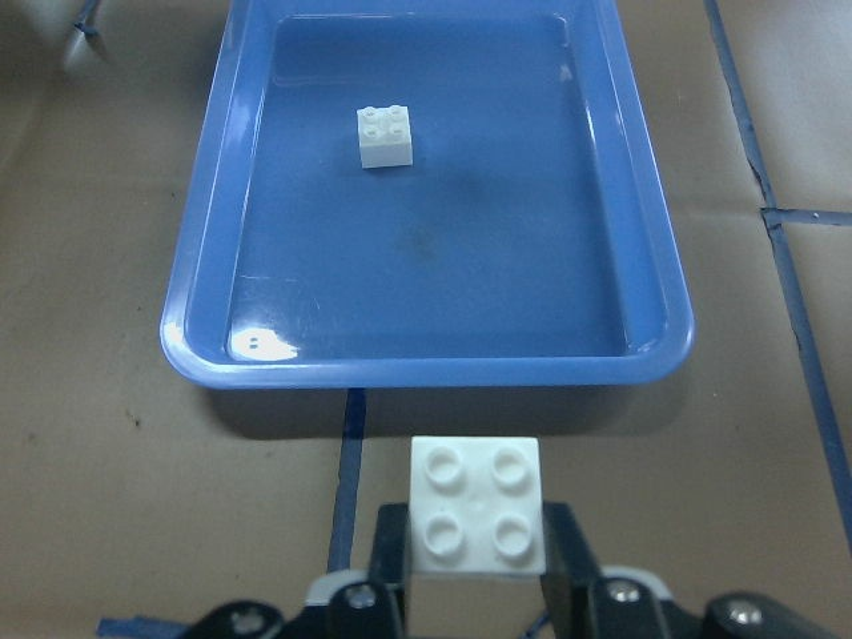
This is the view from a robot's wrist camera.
Judging by the image, how wide do you think the block at column 474, row 499 is in cm? Reply in plain English.
Somewhere near 3.1cm.
Compute the depth of the block at column 474, row 499 in camera coordinates. I need it in cm. Reply in plain English.
It's roughly 14.7cm from the lens.
